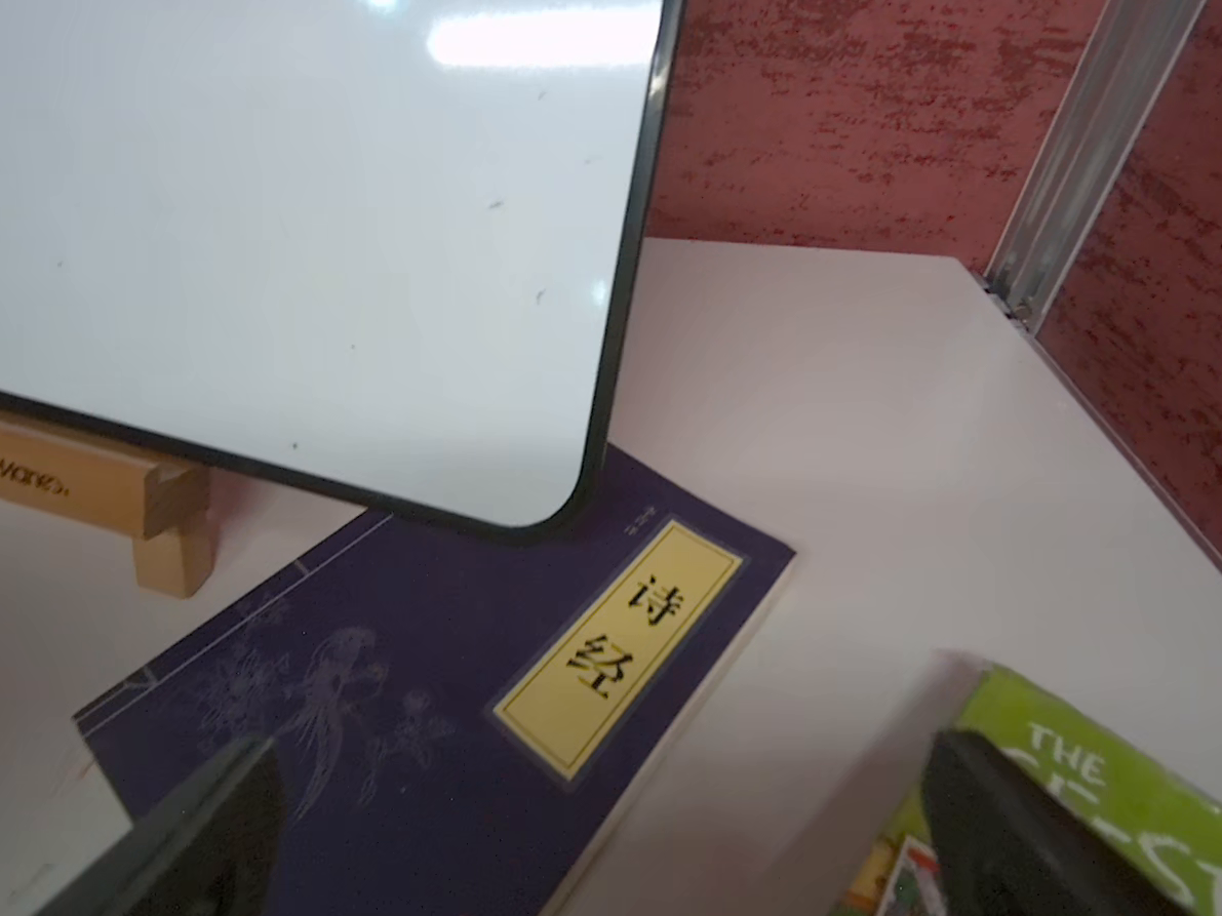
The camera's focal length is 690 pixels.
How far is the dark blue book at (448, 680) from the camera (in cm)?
21.3
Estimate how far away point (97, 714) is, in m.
0.193
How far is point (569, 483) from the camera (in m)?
0.191
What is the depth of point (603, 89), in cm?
17.1
